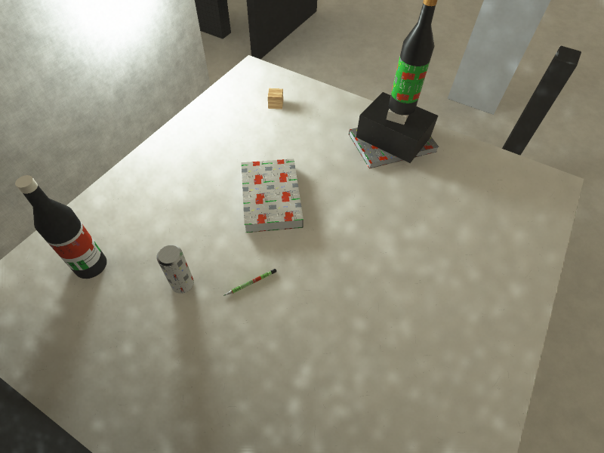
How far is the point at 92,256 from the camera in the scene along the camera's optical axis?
36.33 inches

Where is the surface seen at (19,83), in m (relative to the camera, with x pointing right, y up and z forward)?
(-0.752, 0.380, 1.077)

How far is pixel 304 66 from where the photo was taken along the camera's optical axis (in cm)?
255.8

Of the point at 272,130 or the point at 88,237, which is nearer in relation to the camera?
the point at 88,237

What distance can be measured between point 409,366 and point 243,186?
23.86 inches

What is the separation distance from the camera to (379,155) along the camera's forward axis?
1196 mm

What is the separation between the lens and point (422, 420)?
0.796 m

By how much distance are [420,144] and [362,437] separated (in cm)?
77.9

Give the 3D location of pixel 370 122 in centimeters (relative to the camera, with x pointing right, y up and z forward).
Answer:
(19.6, 29.8, 116.4)

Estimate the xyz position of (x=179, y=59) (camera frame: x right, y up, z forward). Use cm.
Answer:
(-46.9, 63.9, 154.9)

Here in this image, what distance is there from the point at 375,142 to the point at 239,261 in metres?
0.542

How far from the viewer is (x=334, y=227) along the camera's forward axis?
3.491 feet

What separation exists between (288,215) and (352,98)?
0.574 metres

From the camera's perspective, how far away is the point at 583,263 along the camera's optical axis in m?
1.743

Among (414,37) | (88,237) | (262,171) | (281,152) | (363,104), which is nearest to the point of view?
(88,237)

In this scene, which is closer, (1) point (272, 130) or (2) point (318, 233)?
(2) point (318, 233)

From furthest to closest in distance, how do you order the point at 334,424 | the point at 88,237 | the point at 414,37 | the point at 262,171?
the point at 262,171 → the point at 414,37 → the point at 88,237 → the point at 334,424

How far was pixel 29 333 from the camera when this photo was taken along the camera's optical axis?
0.882 m

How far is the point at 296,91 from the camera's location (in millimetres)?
1399

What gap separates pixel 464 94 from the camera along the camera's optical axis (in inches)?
91.17

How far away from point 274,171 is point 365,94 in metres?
1.487

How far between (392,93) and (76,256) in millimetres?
883

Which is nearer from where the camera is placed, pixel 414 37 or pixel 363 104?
pixel 414 37
